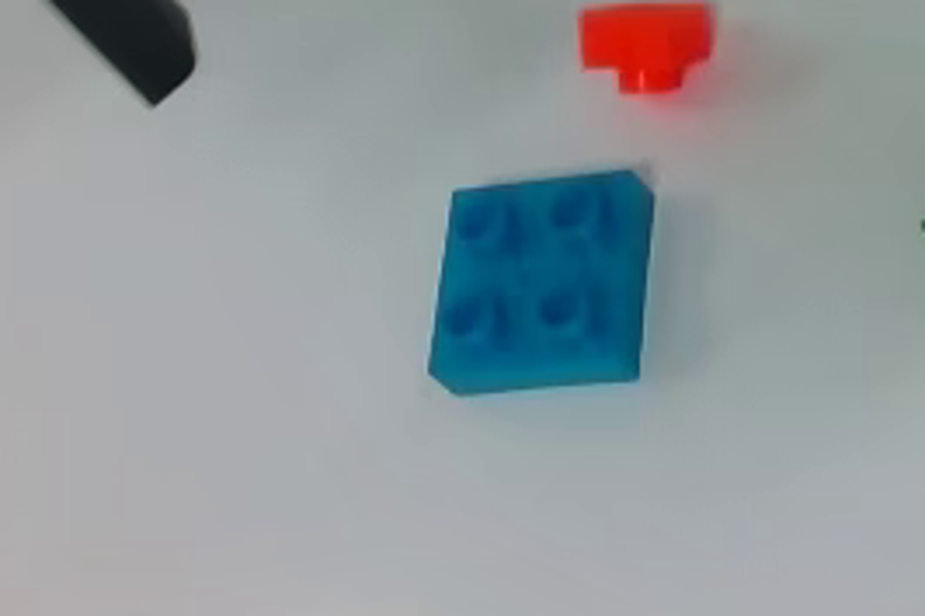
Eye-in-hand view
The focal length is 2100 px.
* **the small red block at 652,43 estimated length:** 2 centimetres
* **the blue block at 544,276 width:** 3 centimetres
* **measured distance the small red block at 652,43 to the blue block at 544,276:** 4 centimetres
